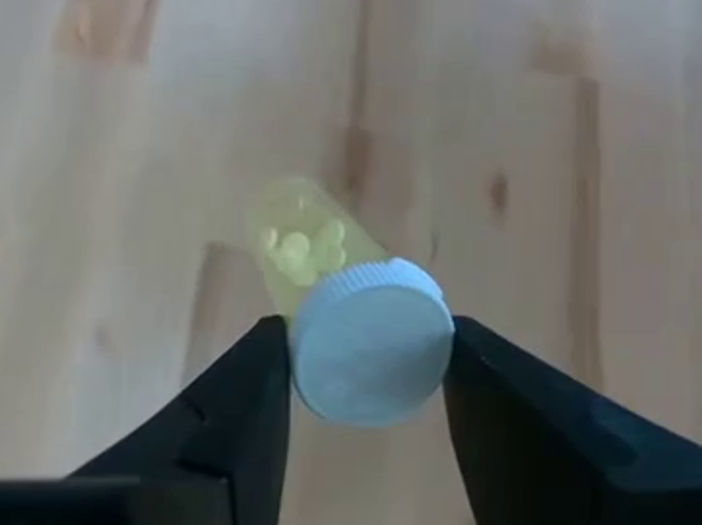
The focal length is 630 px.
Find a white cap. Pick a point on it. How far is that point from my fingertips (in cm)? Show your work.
Where the fingertips would meet: pixel (382, 348), depth ≈ 10.9 cm
White cap: pixel (375, 326), depth ≈ 9.3 cm
Forward = object depth - fingertip depth = 9.3 - 10.9 = -1.6 cm
Right of the fingertips ≈ -0.3 cm
Down from the fingertips ≈ -0.6 cm
Total distance = sqrt(forward^2 + right^2 + down^2) = sqrt((-1.6)^2 + (-0.3)^2 + (-0.6)^2) = 1.7 cm
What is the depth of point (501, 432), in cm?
7.9
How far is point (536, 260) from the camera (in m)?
0.282
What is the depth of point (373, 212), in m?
0.283
